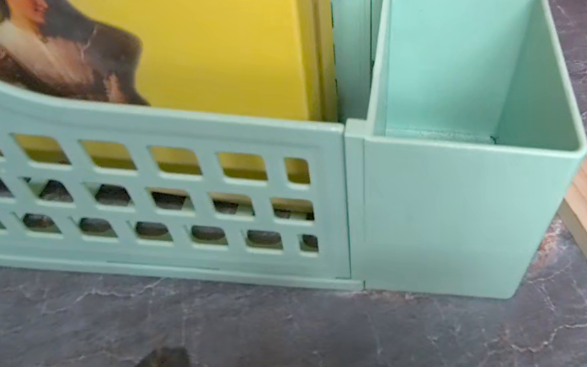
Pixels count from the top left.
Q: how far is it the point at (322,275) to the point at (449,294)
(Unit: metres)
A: 0.052 m.
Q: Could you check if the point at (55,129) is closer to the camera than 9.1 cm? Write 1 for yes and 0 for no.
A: 0
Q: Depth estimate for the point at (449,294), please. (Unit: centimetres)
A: 19.2 cm.
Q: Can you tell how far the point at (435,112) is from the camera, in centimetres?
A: 22.2 cm.
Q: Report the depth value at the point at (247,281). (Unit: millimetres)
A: 209 mm.
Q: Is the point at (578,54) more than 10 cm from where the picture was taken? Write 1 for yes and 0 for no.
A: 1
